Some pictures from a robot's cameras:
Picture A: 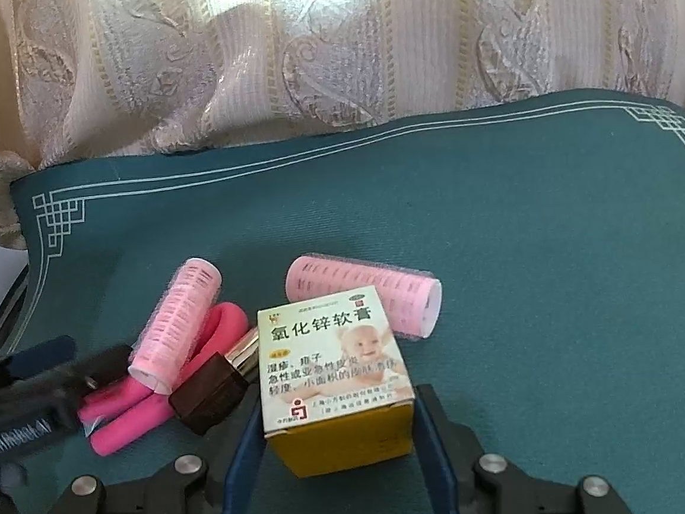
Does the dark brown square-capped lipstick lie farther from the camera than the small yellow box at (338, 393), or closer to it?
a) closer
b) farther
b)
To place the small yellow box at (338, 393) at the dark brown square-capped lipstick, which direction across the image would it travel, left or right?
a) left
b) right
a)
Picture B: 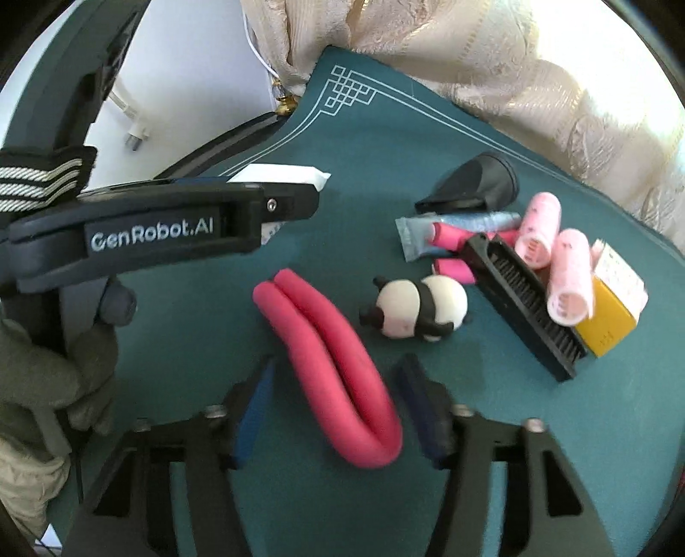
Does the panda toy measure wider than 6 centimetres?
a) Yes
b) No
b)
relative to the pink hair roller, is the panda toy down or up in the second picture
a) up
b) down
a)
